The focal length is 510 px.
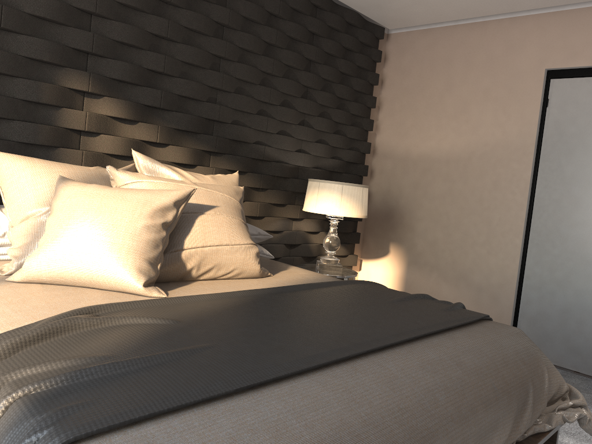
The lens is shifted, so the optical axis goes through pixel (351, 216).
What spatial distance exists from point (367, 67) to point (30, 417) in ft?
12.5

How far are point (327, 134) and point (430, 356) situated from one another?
2762 millimetres

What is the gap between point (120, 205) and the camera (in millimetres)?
1783

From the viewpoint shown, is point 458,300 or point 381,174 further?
point 381,174

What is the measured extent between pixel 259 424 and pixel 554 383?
141cm

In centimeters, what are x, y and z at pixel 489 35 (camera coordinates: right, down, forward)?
(107, -141, 395)

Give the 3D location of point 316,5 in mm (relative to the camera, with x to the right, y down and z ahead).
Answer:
(-262, -1573, 3783)

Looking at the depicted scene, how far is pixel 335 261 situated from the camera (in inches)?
141

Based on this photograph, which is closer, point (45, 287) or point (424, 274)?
point (45, 287)

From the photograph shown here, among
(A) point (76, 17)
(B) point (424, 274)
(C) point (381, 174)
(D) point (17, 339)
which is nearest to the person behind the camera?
(D) point (17, 339)

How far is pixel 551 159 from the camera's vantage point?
12.0 ft

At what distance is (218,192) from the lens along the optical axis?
7.36 feet

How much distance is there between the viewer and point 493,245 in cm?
387

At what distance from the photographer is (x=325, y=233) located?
4144mm

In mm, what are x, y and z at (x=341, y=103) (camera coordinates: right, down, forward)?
(-85, -925, 4156)

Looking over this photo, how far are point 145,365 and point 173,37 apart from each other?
232 centimetres

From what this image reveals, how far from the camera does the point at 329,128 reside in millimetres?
4026

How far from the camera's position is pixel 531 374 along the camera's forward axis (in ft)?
6.07

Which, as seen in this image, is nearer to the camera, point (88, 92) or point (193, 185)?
point (193, 185)

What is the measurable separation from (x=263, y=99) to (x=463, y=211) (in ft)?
5.80

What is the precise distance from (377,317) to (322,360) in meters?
0.49

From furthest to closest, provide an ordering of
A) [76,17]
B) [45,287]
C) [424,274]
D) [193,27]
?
[424,274] > [193,27] > [76,17] > [45,287]

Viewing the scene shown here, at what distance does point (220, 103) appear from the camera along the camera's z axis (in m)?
3.26
